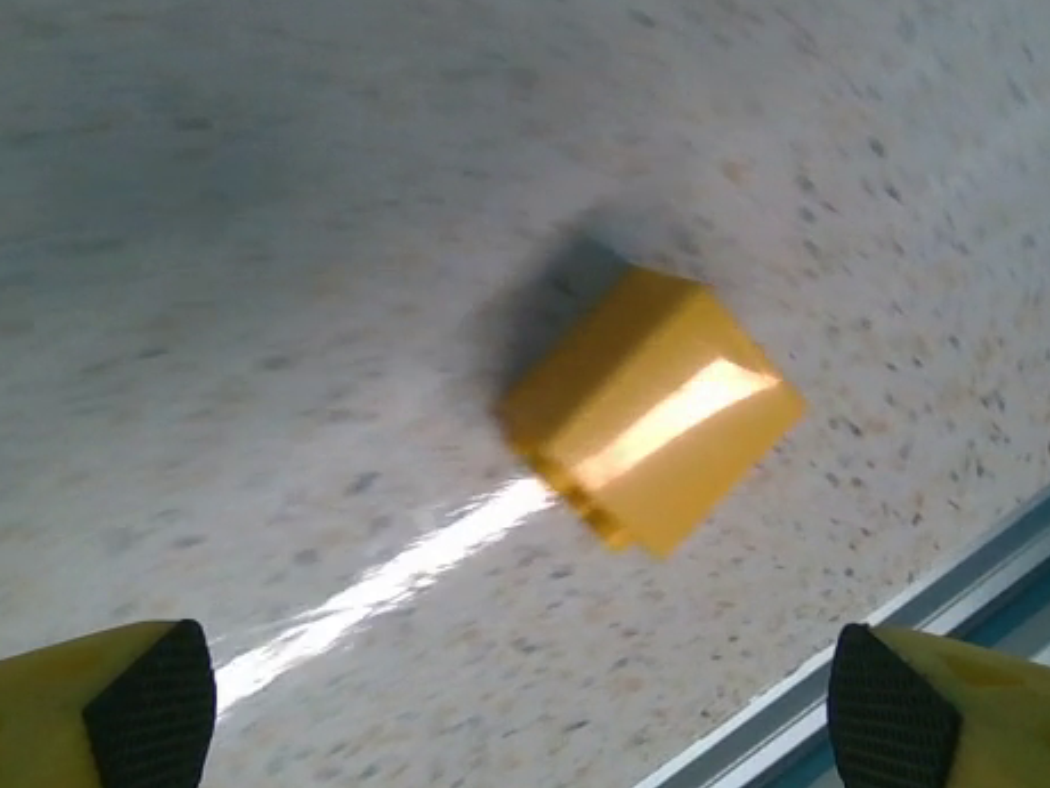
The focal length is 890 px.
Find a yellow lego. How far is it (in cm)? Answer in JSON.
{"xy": [647, 407], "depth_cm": 14.8}
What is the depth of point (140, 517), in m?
0.162
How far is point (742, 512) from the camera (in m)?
0.193
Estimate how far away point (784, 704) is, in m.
0.207
